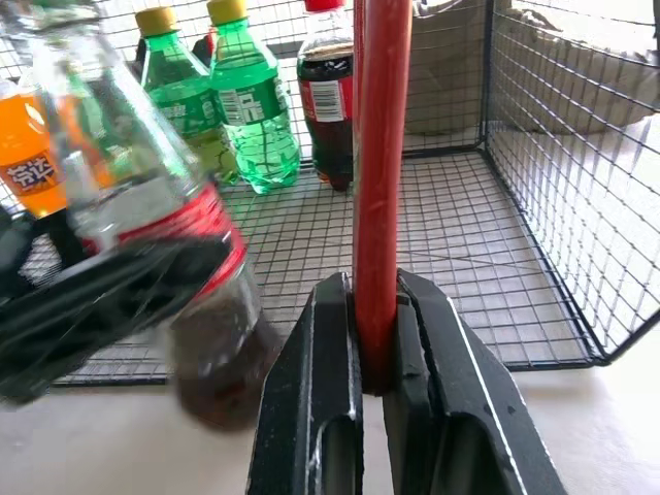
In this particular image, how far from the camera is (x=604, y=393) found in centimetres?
18.1

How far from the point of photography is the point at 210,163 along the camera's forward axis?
0.370m

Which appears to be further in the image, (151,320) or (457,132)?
(457,132)

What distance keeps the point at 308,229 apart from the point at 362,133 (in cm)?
25.6

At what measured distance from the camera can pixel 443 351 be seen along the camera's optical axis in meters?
0.065

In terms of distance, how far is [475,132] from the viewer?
1.249 feet

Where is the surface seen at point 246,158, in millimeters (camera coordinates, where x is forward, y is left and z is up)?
(358, 70, 77)

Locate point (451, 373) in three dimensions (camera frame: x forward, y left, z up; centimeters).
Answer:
(6.1, -1.9, -2.0)

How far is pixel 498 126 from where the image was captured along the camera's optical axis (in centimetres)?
37.1

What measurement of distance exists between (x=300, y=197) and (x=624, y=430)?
268 mm

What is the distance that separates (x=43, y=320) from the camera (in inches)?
4.24

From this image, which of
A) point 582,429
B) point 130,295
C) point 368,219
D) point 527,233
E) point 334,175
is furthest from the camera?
point 334,175

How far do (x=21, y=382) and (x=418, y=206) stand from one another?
27.3cm

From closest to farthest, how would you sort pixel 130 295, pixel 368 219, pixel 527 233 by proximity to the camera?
pixel 368 219, pixel 130 295, pixel 527 233

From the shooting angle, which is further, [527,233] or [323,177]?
[323,177]

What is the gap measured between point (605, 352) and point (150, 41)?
1.225 ft

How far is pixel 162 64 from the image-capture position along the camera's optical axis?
32.5 cm

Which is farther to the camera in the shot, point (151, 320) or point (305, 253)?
point (305, 253)

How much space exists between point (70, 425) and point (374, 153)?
0.238m

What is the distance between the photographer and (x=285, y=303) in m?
0.254

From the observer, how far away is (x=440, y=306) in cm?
7.6

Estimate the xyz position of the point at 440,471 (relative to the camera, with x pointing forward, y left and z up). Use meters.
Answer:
(0.061, -0.017, -0.034)

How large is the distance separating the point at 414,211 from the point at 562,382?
16.4 cm
